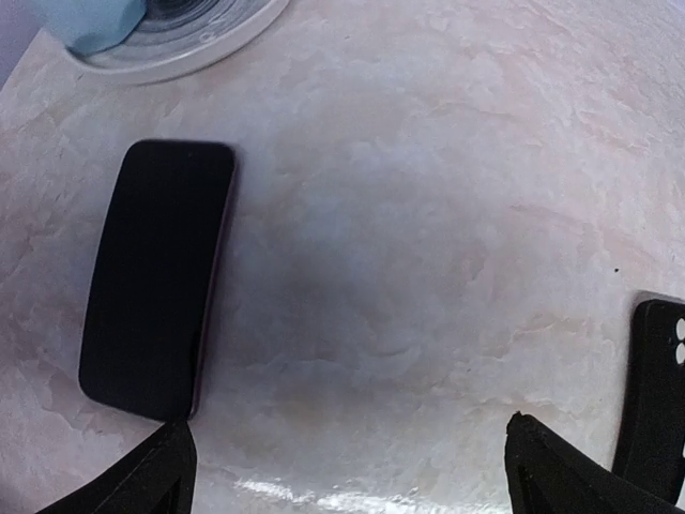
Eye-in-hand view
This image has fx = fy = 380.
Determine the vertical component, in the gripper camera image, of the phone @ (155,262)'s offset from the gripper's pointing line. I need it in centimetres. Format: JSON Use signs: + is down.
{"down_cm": -0.8}
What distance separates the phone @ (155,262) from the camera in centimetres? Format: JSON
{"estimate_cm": 17.5}
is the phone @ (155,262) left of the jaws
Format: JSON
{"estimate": true}
